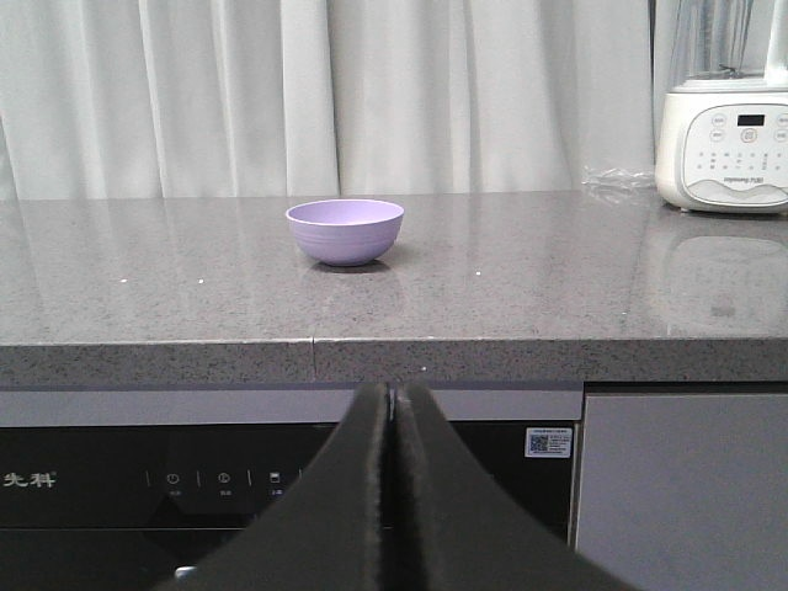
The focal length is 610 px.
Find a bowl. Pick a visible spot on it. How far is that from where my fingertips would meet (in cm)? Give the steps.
Where the fingertips would meet: pixel (392, 432), depth ~ 12.0 cm
Bowl: pixel (342, 233), depth ~ 63.5 cm
Ahead = object depth - fingertip depth = 63.5 - 12.0 = 51.5 cm
Right of the fingertips ~ -5.2 cm
Down from the fingertips ~ -7.8 cm
Straight-line distance = sqrt(ahead**2 + right**2 + down**2) = sqrt(51.5**2 + (-5.2)**2 + (-7.8)**2) = 52.3 cm
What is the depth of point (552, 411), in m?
0.532
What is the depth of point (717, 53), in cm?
92.0
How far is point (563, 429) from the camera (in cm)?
53.7
